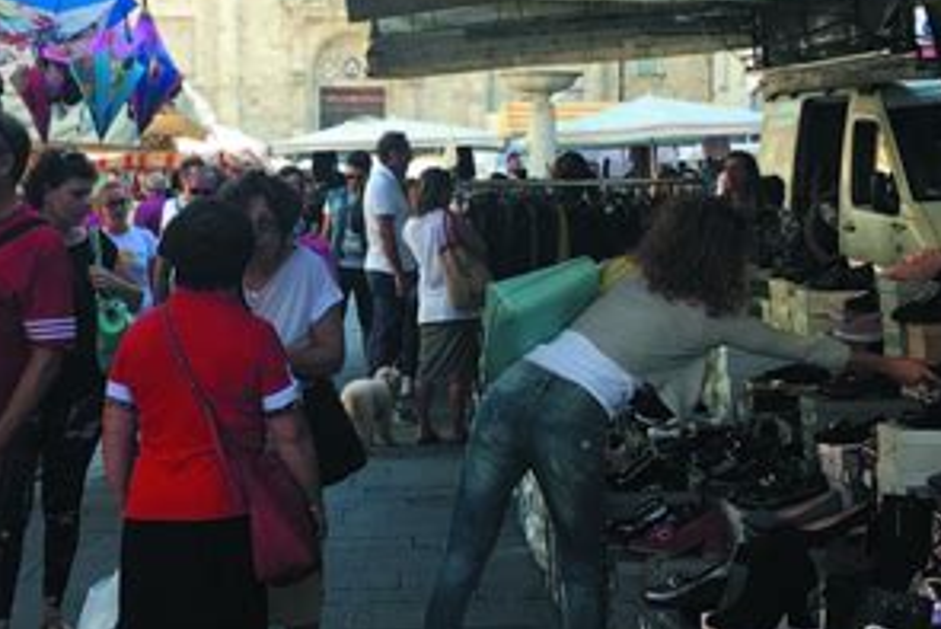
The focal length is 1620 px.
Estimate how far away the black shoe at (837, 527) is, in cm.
382.5
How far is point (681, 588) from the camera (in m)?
3.696
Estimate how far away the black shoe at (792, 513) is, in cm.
408.2
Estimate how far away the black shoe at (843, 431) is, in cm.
463.3
